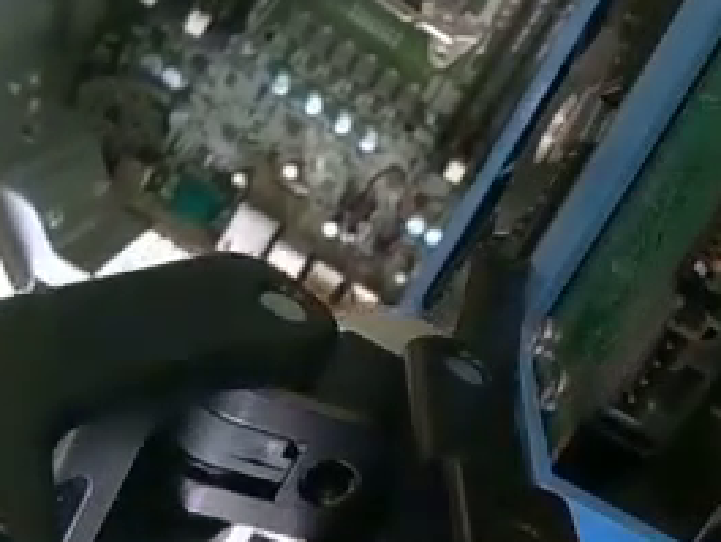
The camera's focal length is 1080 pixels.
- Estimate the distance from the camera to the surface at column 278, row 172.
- 48.4 cm.
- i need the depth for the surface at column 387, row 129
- 47.3 cm.
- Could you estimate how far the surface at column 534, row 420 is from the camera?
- 11.4 cm.
